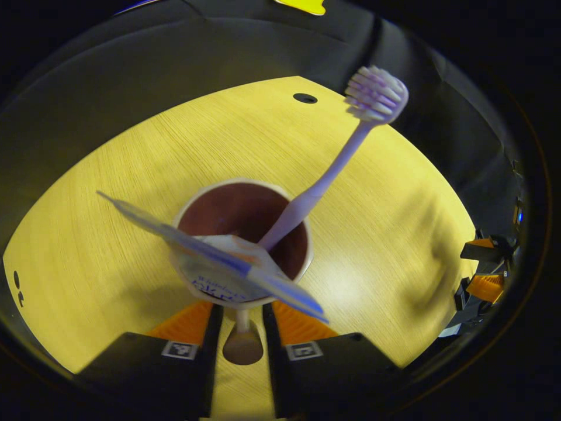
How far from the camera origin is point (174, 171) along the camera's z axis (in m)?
0.219

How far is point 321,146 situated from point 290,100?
0.168m

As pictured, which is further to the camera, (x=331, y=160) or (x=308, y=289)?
(x=331, y=160)

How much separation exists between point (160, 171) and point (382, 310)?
36.9 cm

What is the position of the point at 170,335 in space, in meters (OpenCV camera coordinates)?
(-0.052, 0.074, 0.063)

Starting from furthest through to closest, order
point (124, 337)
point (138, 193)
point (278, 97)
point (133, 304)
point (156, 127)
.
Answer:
point (278, 97) → point (156, 127) → point (138, 193) → point (133, 304) → point (124, 337)

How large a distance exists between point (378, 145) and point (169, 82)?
41.3 centimetres

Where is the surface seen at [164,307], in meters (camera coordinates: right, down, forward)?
(-0.116, 0.119, 0.144)

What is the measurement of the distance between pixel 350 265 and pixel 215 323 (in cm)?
17.0

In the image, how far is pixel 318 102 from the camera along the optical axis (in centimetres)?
36.5

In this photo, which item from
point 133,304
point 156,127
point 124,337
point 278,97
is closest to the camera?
point 124,337

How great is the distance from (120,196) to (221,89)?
1.086 ft

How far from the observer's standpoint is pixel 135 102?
0.635 feet

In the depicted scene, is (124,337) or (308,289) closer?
(124,337)

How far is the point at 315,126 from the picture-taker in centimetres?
31.0

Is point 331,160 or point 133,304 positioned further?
point 331,160

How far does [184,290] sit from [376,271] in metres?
0.229

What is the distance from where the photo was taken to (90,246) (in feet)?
0.478

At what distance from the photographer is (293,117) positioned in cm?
31.2

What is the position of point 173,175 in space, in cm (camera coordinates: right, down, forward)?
(-14.1, -5.5, 21.6)

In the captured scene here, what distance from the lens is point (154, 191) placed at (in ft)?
0.658

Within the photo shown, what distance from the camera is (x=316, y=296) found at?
0.182 meters

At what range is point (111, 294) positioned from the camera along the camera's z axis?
0.130 meters
